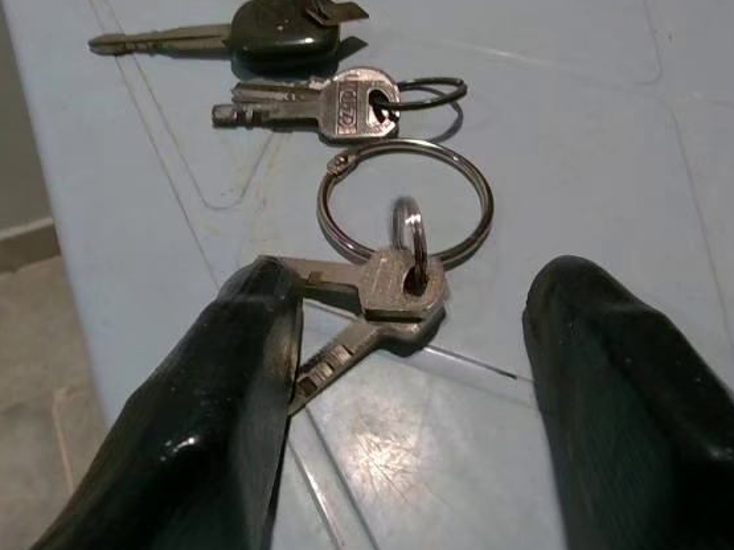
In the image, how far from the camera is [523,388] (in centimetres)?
10.1

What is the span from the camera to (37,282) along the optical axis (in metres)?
0.947

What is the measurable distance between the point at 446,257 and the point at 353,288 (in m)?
0.021

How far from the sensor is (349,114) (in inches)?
5.28

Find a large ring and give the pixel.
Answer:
[404, 204]

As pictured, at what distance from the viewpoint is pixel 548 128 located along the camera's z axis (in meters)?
0.141

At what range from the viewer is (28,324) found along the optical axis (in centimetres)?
90.5

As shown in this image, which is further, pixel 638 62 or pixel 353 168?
pixel 638 62

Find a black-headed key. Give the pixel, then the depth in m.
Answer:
(242, 35), 0.144 m

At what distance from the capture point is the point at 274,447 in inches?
3.41

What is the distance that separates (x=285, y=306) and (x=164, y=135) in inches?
2.84

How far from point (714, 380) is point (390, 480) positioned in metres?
0.052

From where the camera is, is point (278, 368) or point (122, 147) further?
point (122, 147)

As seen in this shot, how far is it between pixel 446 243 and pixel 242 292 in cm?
4.9

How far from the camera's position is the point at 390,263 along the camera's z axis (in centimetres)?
10.9

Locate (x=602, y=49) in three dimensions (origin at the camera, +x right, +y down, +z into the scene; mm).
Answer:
(72, -69, 161)

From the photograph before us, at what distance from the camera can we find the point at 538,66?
6.11 inches

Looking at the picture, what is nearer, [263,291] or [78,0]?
[263,291]

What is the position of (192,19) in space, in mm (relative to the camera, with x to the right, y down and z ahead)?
(-54, -79, 164)
